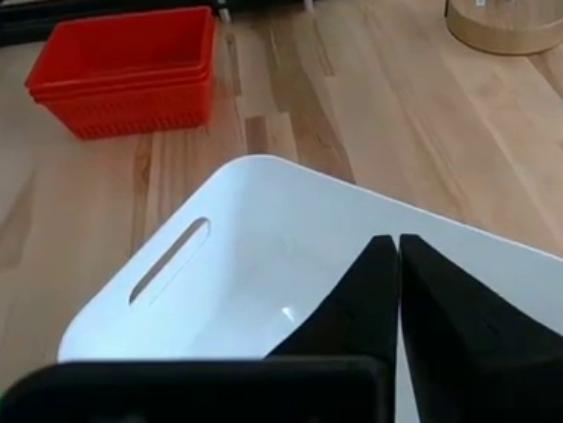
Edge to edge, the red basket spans 157 mm.
